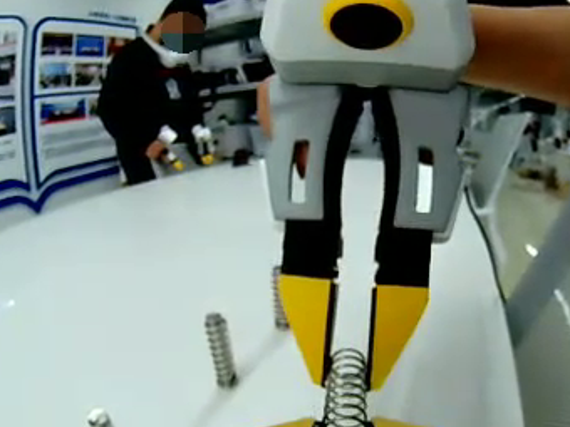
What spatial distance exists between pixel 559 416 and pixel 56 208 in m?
2.565

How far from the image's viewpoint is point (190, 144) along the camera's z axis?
1572mm

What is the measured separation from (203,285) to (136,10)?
112.34 inches

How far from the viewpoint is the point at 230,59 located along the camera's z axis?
10.677 ft

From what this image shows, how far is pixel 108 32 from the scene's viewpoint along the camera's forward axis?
86.02 inches

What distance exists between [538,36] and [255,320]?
0.348 metres

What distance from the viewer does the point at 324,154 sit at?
0.142 m

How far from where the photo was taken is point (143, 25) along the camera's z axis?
2.472m

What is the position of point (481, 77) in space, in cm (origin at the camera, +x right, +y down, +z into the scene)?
(14.1, -10.6, 22.2)

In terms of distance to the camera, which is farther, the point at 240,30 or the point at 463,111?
the point at 240,30

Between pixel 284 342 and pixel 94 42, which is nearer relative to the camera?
pixel 284 342

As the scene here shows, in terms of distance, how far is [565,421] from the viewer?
0.157 m

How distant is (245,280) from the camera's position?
1.377 ft

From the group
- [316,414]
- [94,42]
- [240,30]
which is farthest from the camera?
[240,30]

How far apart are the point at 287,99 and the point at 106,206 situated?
94.2cm

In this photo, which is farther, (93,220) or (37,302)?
(93,220)

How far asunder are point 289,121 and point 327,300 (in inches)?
2.95

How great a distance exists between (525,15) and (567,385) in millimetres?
288

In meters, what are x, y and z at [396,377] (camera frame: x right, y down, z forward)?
(0.080, 0.121, 0.233)

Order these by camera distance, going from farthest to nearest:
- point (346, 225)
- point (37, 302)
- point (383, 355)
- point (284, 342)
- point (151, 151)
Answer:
1. point (151, 151)
2. point (346, 225)
3. point (37, 302)
4. point (284, 342)
5. point (383, 355)

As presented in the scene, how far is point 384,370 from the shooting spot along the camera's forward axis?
0.417ft

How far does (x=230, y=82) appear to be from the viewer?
239.5 centimetres

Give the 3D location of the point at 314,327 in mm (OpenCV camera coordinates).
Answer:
(11, 44, 133)
